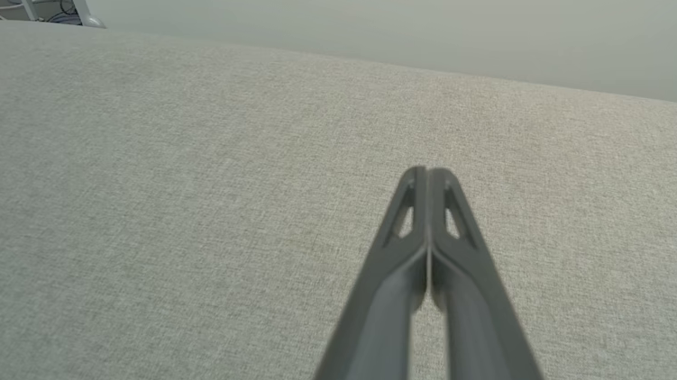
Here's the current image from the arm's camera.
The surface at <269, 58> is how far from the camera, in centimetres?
It's about 46.3 centimetres away.
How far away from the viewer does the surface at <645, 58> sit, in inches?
Around 21.7 inches.
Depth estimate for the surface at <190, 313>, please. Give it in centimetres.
Somewhere near 25.1 centimetres.
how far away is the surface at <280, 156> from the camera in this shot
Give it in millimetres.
The depth is 332 millimetres.
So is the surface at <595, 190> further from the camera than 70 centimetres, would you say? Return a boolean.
False
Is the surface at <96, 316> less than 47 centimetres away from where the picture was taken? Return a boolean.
True
